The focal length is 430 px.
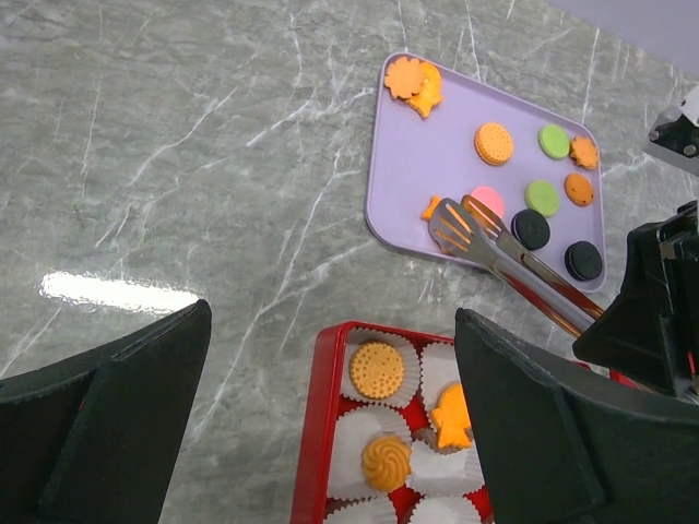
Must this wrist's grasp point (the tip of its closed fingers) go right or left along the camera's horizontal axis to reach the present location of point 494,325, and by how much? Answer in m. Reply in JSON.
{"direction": "right", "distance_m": 0.048}

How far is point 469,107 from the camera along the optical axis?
1.597 feet

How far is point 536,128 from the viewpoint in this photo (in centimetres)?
52.1

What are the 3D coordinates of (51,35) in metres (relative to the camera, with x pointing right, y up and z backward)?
(-0.238, 0.185, -0.341)

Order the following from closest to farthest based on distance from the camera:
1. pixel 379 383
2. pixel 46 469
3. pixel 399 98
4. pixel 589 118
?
pixel 46 469 < pixel 379 383 < pixel 399 98 < pixel 589 118

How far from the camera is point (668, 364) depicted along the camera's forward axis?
0.800ft

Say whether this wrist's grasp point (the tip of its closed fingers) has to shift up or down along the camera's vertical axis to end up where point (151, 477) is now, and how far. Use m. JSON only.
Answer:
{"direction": "down", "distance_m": 0.036}

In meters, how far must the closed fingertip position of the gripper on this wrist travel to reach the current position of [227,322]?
0.214

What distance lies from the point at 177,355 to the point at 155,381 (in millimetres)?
14

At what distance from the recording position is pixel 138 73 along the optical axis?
35.9 centimetres

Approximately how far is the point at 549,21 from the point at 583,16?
72 millimetres

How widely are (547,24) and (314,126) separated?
403mm

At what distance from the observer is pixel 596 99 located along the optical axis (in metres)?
0.584

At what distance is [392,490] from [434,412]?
0.074 metres

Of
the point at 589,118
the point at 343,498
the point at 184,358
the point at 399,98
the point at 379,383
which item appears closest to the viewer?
the point at 184,358

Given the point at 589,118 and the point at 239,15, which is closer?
the point at 239,15

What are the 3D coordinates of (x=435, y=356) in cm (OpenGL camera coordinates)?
(8.0, -8.3, -38.9)

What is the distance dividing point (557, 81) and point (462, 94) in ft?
0.561

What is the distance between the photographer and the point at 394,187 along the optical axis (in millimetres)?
427

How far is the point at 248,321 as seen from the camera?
1.141 ft

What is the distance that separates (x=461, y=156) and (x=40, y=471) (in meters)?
0.460

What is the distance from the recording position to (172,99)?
0.365 m

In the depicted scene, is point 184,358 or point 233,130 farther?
point 233,130

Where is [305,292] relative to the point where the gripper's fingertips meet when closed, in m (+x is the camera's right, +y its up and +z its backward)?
(-0.031, -0.006, -0.221)

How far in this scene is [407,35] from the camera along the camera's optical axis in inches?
18.96

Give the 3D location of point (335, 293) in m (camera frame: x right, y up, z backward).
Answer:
(-0.011, -0.025, -0.381)

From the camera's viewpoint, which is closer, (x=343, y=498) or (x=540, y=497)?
(x=540, y=497)
